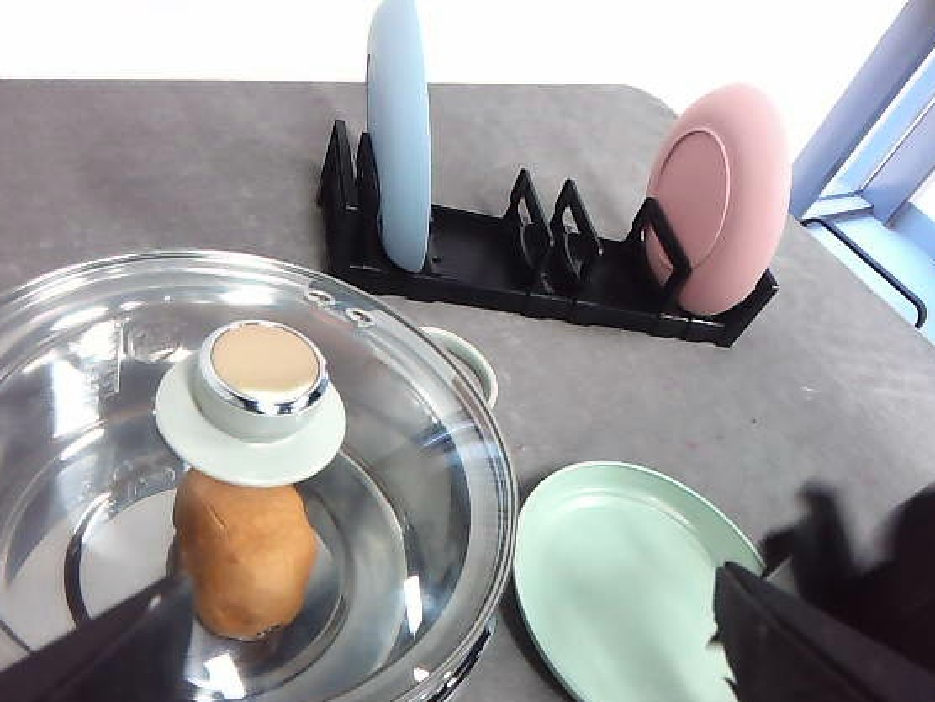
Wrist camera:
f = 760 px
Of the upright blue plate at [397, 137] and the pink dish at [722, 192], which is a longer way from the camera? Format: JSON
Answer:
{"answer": "pink dish"}
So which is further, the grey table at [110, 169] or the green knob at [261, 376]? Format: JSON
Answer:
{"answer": "grey table"}
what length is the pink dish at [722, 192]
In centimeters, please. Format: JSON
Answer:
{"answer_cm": 17.3}
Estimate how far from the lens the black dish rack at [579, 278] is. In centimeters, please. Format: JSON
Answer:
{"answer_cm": 68.3}
